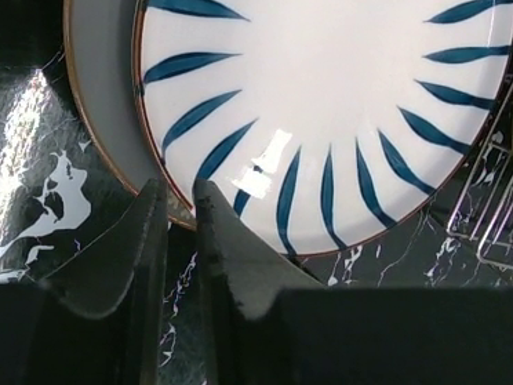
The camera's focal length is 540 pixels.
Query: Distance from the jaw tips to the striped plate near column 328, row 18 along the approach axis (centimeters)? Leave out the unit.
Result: 10.6
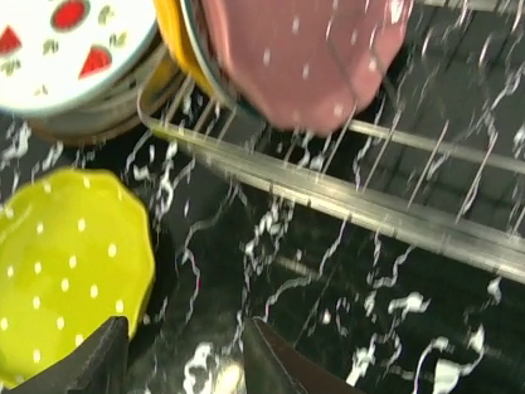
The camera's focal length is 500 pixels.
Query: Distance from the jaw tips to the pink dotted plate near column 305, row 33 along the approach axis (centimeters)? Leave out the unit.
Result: 21.7
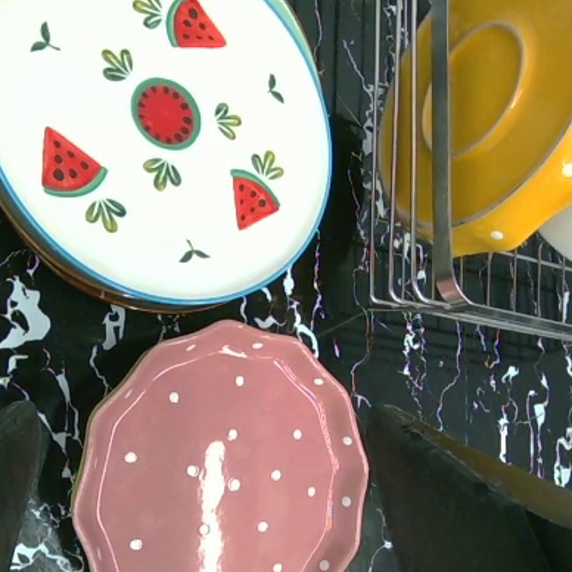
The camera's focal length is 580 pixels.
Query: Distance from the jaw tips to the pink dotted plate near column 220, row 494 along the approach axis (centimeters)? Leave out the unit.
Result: 7.4
